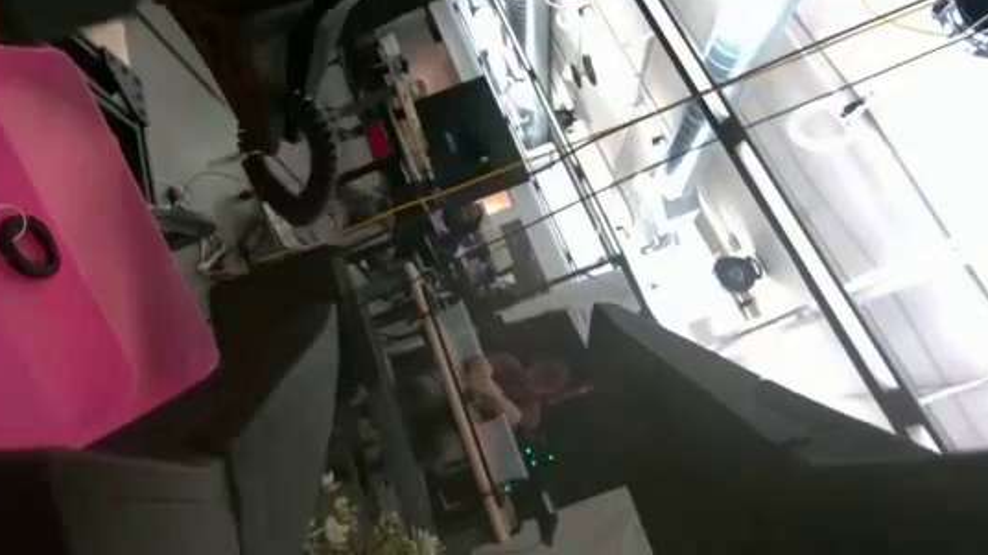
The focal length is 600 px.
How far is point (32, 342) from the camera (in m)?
0.39
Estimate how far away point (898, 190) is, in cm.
279.8
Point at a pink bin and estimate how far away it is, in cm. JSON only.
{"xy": [74, 362], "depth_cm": 41.7}
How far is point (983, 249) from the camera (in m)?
2.54
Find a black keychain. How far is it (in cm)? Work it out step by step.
Location: (17, 225)
Edges: (4, 221), (54, 272)
Size in the image = sqrt((54 - 4)^2 + (272 - 221)^2) = 71 px
Actual size ≈ 4.6 cm
Depth = focal length * actual size / size in the image = 600 * 4.6 / 71 = 38.9 cm
